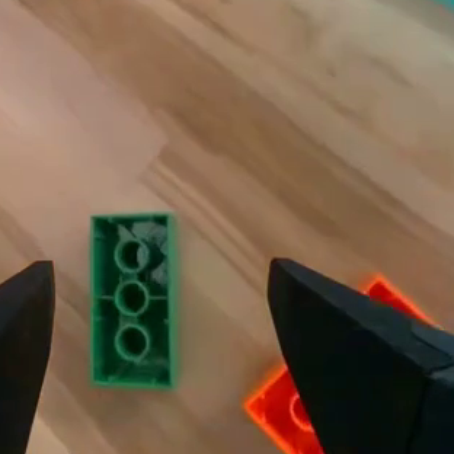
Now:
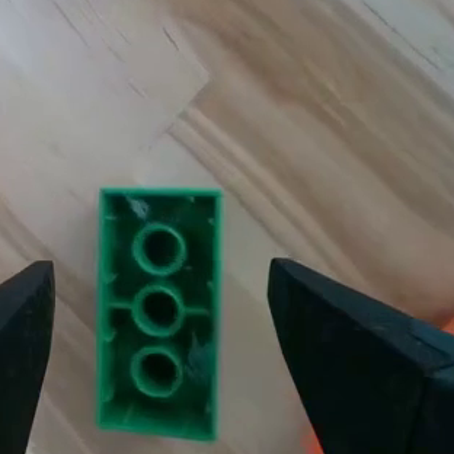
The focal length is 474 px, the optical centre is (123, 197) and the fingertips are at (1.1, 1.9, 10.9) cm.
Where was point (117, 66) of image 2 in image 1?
[102, 134]
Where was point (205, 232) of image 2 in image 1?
[162, 240]
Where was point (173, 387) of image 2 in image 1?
[144, 352]
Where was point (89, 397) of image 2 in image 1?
[82, 369]
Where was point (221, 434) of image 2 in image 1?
[176, 384]
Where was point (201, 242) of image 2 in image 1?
[160, 248]
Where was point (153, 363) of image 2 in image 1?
[130, 337]
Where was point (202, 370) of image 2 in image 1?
[163, 338]
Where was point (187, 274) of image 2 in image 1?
[151, 271]
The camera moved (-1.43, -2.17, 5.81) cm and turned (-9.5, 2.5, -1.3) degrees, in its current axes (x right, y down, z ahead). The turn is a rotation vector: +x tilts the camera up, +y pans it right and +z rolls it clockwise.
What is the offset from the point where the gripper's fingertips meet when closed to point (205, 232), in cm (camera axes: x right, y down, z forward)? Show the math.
Same point in image 1: (162, 240)
Lens distortion: small
Without the rotation = (162, 240) rotated by (9.5, -2.5, 1.3) degrees = (141, 162)
Shift in y = 162 - 232 = -70 px
Pixels from centre = 162 - 197 = -35 px
Depth = (focal length * move down - pixels from centre * move ahead) / shift = (474 * (-2.17) - (-35) * 5.81) / (-70) = (-1028.58 - (-203.35)) / (-70) = -825.23 / (-70) = 11.8 cm
Right of the camera = (x - centre x) * depth / focal length = (205 - 123) * 11.8 / 474 = 2.0 cm
Down from the camera = (y - centre y) * depth / focal length = (232 - 197) * 11.8 / 474 = 0.9 cm
From the fingertips = (right, down, depth) - fingertips = (2.0, 0.9, 11.8) - (1.1, 1.9, 10.9) = (0.9, -1.0, 0.9) cm
Between the fingers? maybe
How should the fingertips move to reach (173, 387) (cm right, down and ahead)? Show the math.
Same point in image 1: (144, 352)
Lens distortion: small
Without the rotation = (144, 352) rotated by (9.5, -2.5, 1.3) degrees = (120, 269)
Shift in y = 269 - 387 = -118 px
Pixels from centre = 269 - 197 = 72 px
Depth = (focal length * move down - pixels from centre * move ahead) / shift = (474 * (-2.17) - 72 * 5.81) / (-118) = (-1028.58 - 418.32) / (-118) = -1446.9 / (-118) = 12.3 cm
Right of the camera = (x - centre x) * depth / focal length = (173 - 123) * 12.3 / 474 = 1.3 cm
Down from the camera = (y - centre y) * depth / focal length = (387 - 197) * 12.3 / 474 = 4.9 cm
From the fingertips = (right, down, depth) - fingertips = (1.3, 4.9, 12.3) - (1.1, 1.9, 10.9) = (0.2, 3.0, 1.4) cm
Between the fingers? no
